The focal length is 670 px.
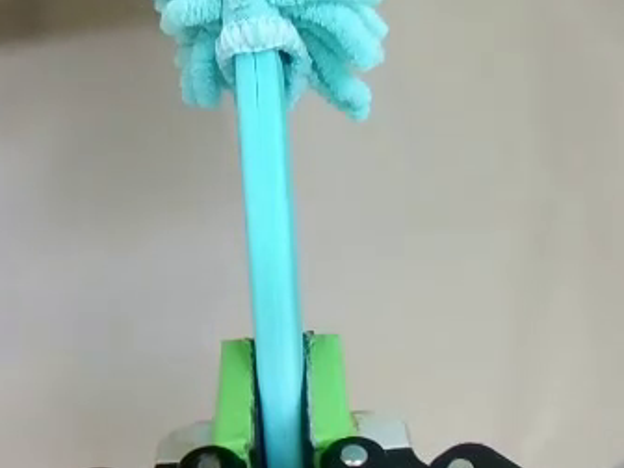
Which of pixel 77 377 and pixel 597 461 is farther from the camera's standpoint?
pixel 597 461

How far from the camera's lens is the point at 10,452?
35.7 cm

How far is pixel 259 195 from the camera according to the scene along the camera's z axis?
5.08 inches

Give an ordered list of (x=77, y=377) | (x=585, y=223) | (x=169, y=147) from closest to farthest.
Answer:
1. (x=77, y=377)
2. (x=169, y=147)
3. (x=585, y=223)

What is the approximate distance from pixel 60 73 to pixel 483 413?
376 mm

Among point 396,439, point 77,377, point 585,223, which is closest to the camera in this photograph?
point 396,439

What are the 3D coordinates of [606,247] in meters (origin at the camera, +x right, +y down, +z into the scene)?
(0.252, 0.015, 0.542)

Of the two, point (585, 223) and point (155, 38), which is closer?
point (155, 38)

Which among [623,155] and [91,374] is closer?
[91,374]

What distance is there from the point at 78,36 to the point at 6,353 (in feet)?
0.67

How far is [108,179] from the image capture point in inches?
15.73

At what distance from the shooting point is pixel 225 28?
12.3 cm

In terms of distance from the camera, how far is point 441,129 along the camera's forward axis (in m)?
0.49

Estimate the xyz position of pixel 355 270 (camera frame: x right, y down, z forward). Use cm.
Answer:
(3.0, 2.4, 45.3)

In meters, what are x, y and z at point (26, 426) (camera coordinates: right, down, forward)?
(-0.165, 0.116, 0.363)

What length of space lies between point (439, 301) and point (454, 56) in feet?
0.62

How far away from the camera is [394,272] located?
463 mm

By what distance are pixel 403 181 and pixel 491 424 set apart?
0.19 metres

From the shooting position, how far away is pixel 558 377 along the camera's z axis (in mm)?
507

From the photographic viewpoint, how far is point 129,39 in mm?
414

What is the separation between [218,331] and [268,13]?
31.2 cm

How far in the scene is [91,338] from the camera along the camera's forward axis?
1.261ft

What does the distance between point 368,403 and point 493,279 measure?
5.27 inches
